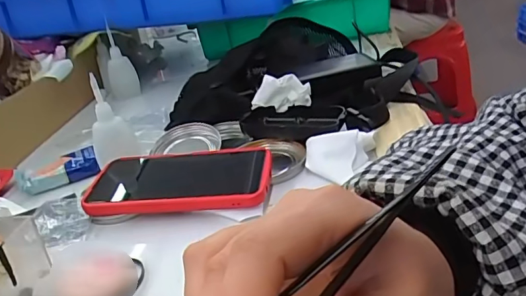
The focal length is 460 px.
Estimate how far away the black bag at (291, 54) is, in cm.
57.9
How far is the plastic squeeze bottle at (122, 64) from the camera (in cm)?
74.0
